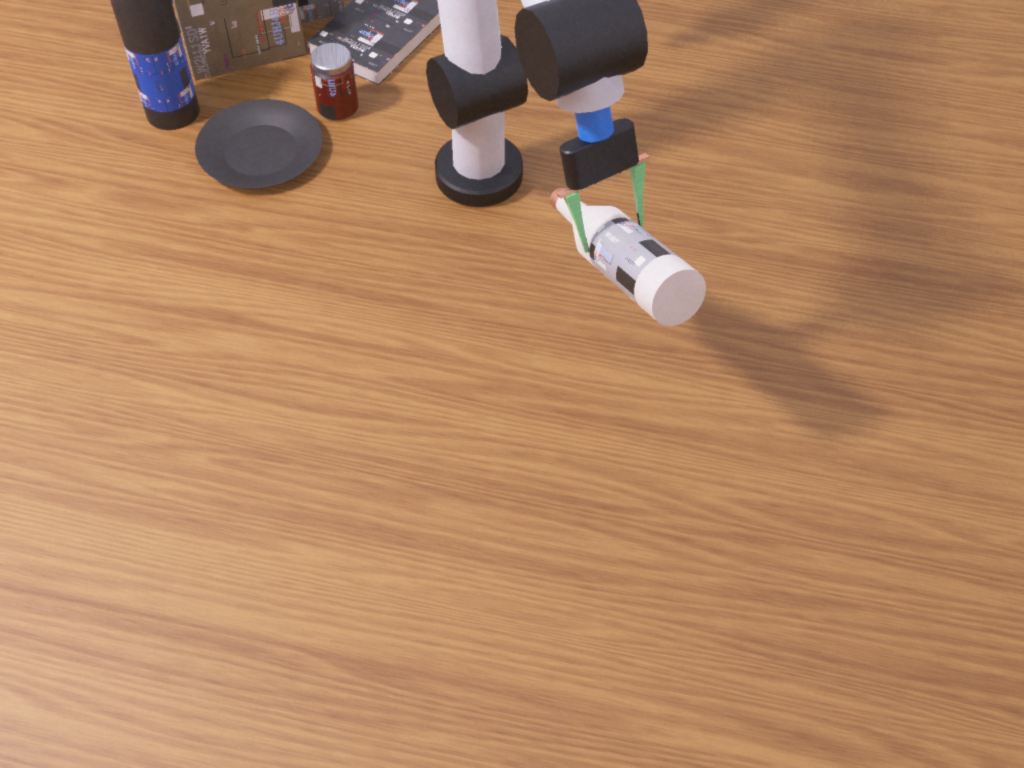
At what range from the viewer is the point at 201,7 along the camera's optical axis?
1.998m

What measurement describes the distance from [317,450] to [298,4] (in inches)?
35.50

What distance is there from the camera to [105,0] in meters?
2.229

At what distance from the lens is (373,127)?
2.041 meters

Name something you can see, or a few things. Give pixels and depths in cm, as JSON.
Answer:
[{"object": "jar", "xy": [334, 81], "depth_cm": 197.7}, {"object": "plate", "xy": [258, 143], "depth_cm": 201.2}]

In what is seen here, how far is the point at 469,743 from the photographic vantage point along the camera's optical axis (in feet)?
4.730

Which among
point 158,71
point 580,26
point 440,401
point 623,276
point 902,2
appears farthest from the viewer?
point 902,2

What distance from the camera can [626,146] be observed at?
1498mm

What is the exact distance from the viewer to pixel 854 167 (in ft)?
6.535

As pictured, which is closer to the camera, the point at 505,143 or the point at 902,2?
the point at 505,143

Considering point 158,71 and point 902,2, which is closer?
point 158,71

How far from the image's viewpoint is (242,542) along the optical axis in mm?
1593

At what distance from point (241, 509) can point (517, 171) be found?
0.689 metres

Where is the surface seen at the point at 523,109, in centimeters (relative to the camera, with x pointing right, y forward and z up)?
(1.9, 206.7, 45.8)

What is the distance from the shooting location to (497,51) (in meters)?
1.763

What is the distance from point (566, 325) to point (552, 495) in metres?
0.286

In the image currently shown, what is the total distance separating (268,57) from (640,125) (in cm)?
64.6

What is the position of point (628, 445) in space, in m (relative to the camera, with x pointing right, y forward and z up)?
(0.158, 1.682, -0.083)
